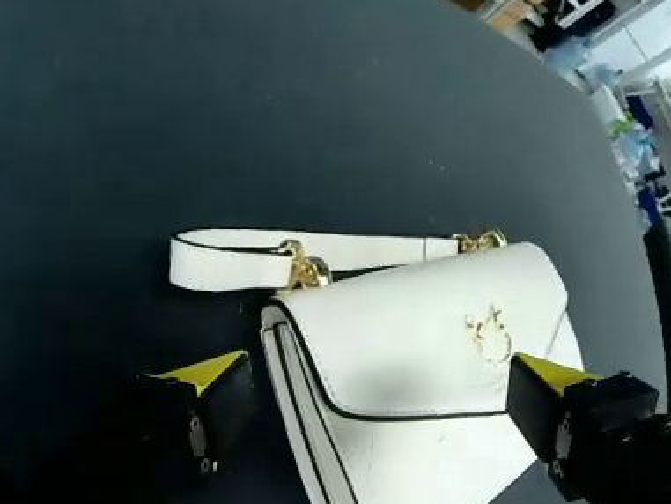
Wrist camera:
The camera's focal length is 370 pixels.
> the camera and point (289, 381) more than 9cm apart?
yes
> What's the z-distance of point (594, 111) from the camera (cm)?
Roughly 59.2cm from the viewpoint.
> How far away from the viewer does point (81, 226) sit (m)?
Maybe 0.153m.
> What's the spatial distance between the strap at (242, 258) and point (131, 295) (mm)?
It comes to 64mm.
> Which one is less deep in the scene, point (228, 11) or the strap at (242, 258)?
The strap at (242, 258) sits closer.
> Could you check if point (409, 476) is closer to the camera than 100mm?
no
